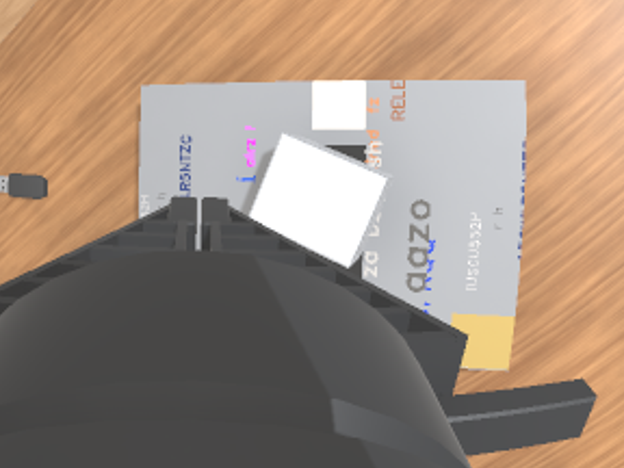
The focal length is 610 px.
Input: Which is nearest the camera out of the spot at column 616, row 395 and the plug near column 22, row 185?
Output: the spot at column 616, row 395
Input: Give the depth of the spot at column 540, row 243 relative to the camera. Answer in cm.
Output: 32.4 centimetres
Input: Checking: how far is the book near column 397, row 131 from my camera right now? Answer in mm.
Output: 307 millimetres
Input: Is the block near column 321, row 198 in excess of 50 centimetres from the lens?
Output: no
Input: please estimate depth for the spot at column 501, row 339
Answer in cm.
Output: 30.6 centimetres
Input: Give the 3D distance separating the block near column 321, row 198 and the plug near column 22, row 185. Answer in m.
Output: 0.239 metres
